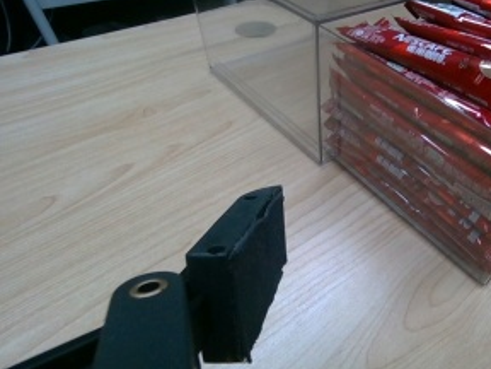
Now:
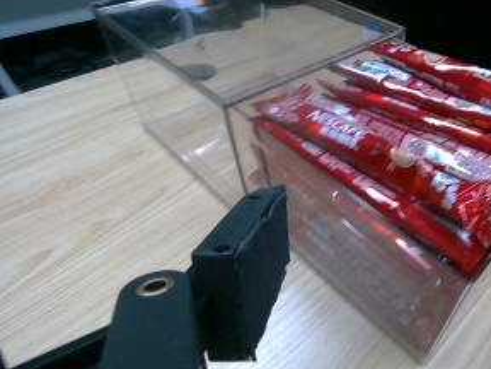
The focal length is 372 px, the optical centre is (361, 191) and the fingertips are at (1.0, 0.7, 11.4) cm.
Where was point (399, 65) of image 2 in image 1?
[473, 8]
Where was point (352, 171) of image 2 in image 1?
[436, 87]
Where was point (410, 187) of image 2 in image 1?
out of view
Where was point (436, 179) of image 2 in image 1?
out of view
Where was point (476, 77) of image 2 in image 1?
out of view
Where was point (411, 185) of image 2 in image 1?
out of view
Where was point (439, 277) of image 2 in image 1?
out of view
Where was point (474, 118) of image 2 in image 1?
out of view
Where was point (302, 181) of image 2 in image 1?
[382, 101]
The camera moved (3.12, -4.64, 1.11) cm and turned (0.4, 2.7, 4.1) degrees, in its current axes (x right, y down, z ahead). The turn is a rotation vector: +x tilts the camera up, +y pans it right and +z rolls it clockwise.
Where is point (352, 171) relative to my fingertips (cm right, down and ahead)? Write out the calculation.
Match in image 1: (436, 87)
Lens distortion: small
With the camera's turn undone = (436, 87) rotated by (-0.4, -2.7, -4.1) degrees = (410, 86)
Shift in y = 86 - 171 = -85 px
Pixels from centre = 86 - 191 = -105 px
Depth = (focal length × move down - pixels from centre × move ahead) / shift = (372 × (-4.64) - (-105) × 1.11) / (-85) = (-1726.08 - (-116.55)) / (-85) = -1609.53 / (-85) = 18.9 cm
Right of the camera = (x - centre x) × depth / focal length = (352 - 361) × 18.9 / 372 = -0.5 cm
Down from the camera = (y - centre y) × depth / focal length = (171 - 191) × 18.9 / 372 = -1.0 cm
From the fingertips = (right, down, depth) - fingertips = (-0.5, -1.0, 18.9) - (1.0, 0.7, 11.4) = (-1.5, -1.7, 7.5) cm
Between the fingers? no
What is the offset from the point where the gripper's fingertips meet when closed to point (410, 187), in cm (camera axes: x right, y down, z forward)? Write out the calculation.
Match in image 1: out of view, so can't triangulate
Estimated depth ≈ 17.2 cm
Right of the camera = (x - centre x) × depth / focal length = (410 - 361) × 17.2 / 372 = 2.3 cm
Down from the camera = (y - centre y) × depth / focal length = (187 - 191) × 17.2 / 372 = -0.2 cm
From the fingertips = (right, down, depth) - fingertips = (2.3, -0.2, 17.2) - (1.0, 0.7, 11.4) = (1.3, -0.9, 5.8) cm
Between the fingers? no
